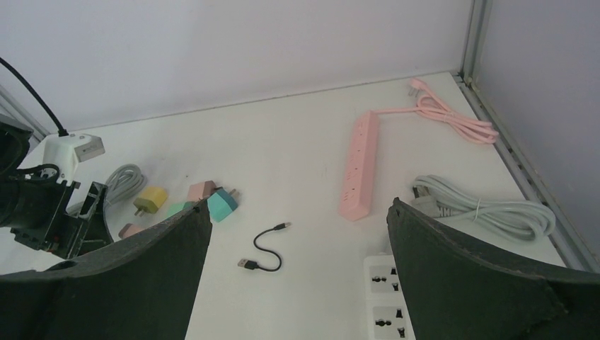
0.3 m — is point 399,108 closer than that to the camera? Return a boolean.
False
Between point 222,74 and point 88,201, what's closest to the camera?
Point 88,201.
Not the pixel distance, the real one: how far is point 499,214 from point 413,184?
Approx. 0.115 m.
Give me the depth of point 499,214.
Approx. 0.388 m.
Which one is deeper in the image, point 413,184 or point 501,220?
Point 413,184.
How far back from the lens is point 487,130?
Approx. 0.502 m.
How long would a straight line from point 222,74 to point 487,130 be?
Approx. 0.581 m.
